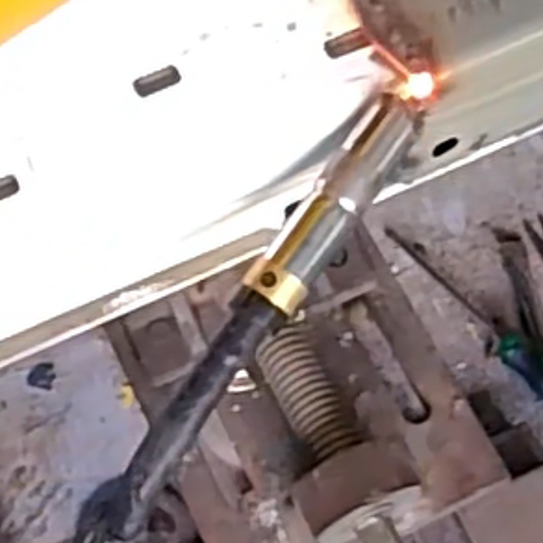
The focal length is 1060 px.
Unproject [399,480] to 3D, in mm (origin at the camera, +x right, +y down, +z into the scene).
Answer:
(63, 103, 511)

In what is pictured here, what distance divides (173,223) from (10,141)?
0.073 m

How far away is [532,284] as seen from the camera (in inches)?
34.98

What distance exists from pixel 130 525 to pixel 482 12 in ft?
0.845

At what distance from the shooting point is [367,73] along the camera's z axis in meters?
0.445

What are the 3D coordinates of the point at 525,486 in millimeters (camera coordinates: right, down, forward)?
(187, 158, 759)

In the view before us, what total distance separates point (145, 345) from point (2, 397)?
1.052ft

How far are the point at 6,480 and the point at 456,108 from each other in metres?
0.537

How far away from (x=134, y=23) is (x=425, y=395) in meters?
0.273

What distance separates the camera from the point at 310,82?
0.449 m

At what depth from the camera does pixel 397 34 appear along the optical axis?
453 mm

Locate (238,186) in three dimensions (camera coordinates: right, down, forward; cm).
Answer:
(-1.4, -3.5, 45.6)

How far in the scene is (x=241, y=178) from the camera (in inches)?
17.94

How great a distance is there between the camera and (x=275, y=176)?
45.4cm

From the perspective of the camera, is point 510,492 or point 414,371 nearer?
point 414,371

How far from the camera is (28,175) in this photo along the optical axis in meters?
0.438

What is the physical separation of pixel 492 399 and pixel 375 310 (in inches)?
10.32

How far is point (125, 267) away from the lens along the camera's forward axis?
0.476 m

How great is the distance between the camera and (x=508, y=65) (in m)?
0.460
